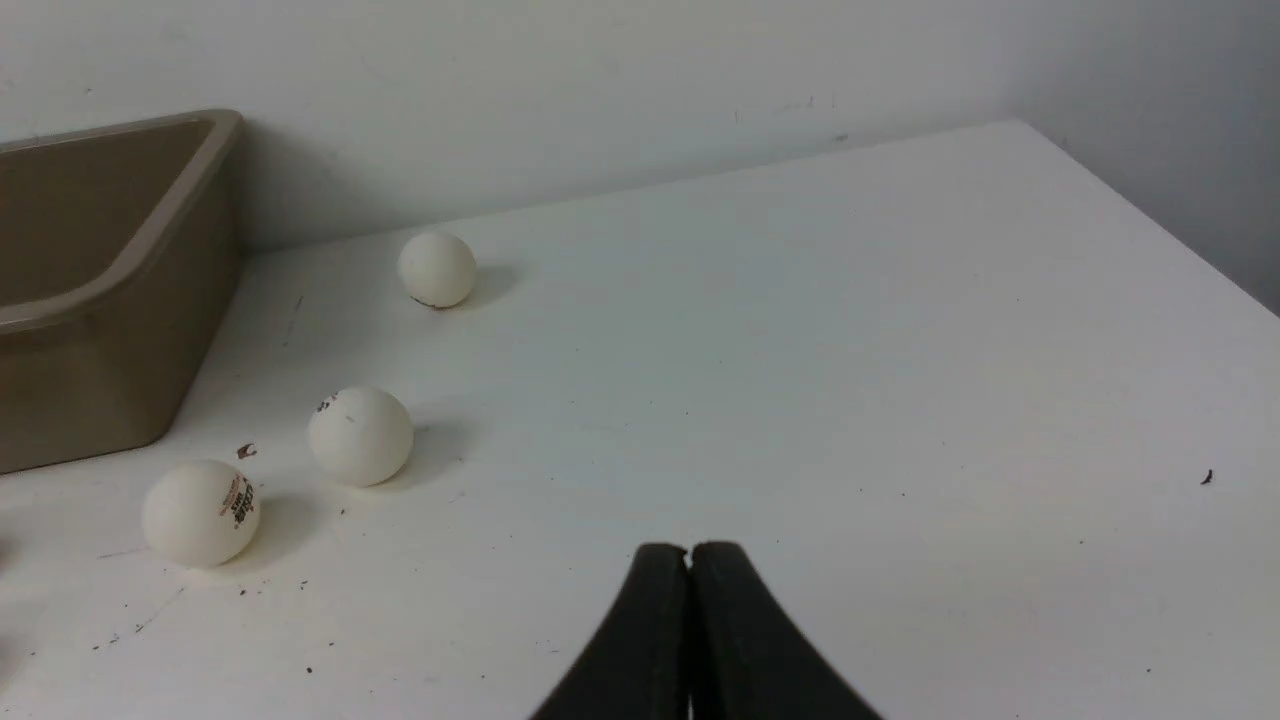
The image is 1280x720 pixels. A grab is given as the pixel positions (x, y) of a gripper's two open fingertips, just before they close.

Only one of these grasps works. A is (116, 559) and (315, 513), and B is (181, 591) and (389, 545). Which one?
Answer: A

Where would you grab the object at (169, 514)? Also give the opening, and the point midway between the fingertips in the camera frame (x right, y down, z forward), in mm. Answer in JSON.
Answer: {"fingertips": [[133, 581], [292, 496]], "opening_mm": 61, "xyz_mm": [-170, 62, 349]}

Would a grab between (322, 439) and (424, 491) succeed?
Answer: Yes

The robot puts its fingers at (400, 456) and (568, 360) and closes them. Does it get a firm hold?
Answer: No

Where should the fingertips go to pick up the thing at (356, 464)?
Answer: [[299, 505], [444, 422]]

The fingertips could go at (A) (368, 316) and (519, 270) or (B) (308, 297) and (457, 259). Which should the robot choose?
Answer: A

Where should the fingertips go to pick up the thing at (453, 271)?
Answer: [[375, 317], [513, 267]]

